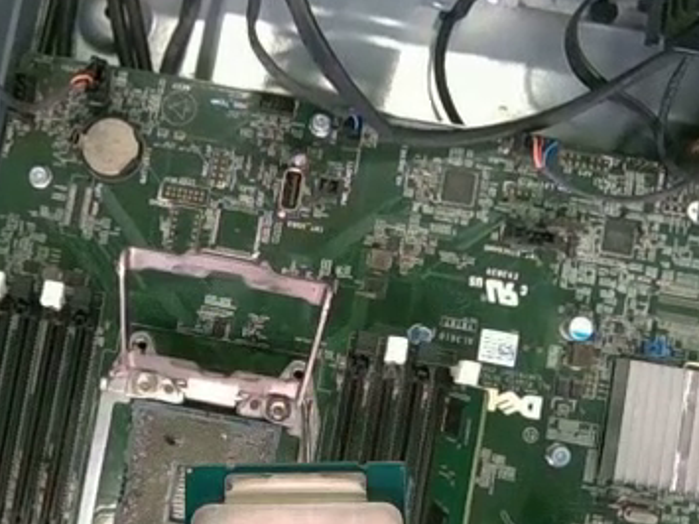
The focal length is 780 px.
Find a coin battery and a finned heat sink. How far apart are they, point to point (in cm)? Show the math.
Coin battery: at (105, 142), depth ≈ 27.3 cm
Finned heat sink: at (682, 426), depth ≈ 25.7 cm
Offset in the image plane ≈ 21.6 cm
Depth offset = 27.3 − 25.7 = 1.6 cm
Distance = √(offset in the image plane² + depth offset²) = √(21.6² + 1.6²) = 21.7 cm
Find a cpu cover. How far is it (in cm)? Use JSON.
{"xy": [225, 268], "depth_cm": 27.3}
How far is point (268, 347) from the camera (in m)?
0.27
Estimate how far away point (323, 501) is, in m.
0.16
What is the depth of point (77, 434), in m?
0.27
